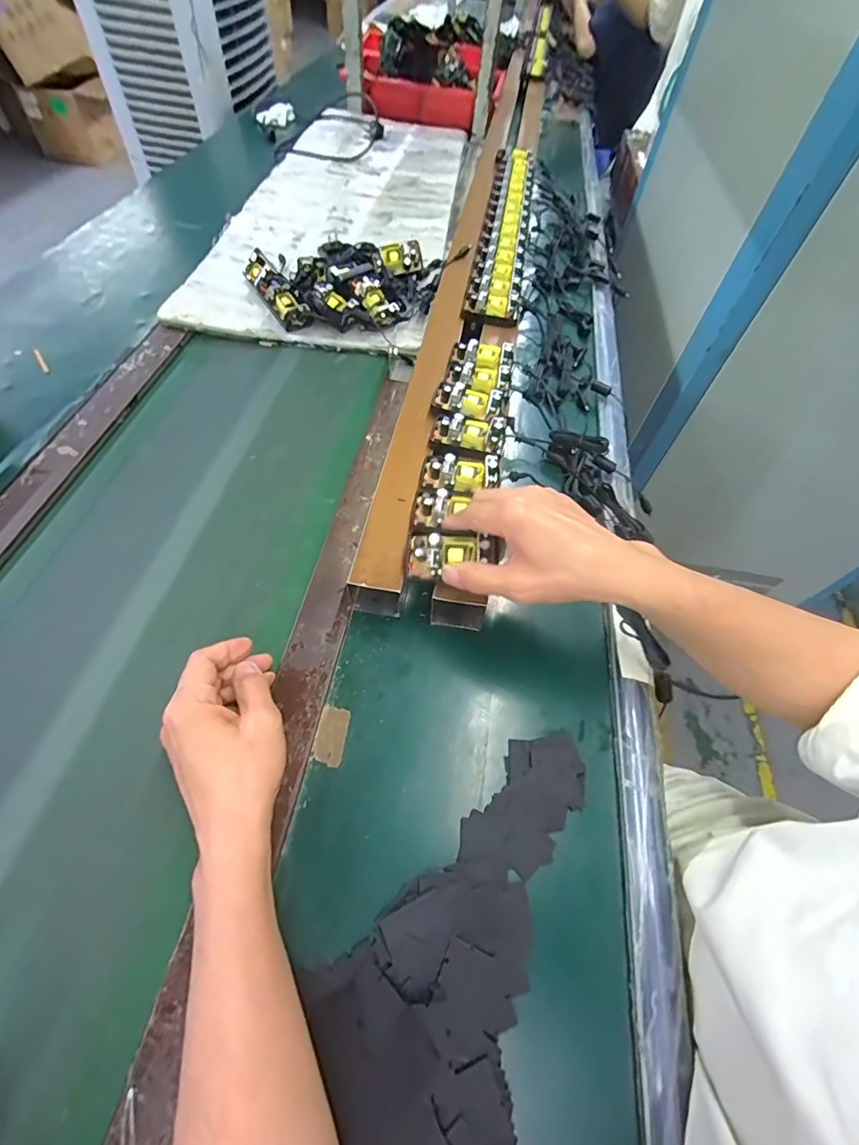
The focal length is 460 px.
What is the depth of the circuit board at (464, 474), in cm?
46.1
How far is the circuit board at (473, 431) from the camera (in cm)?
49.5
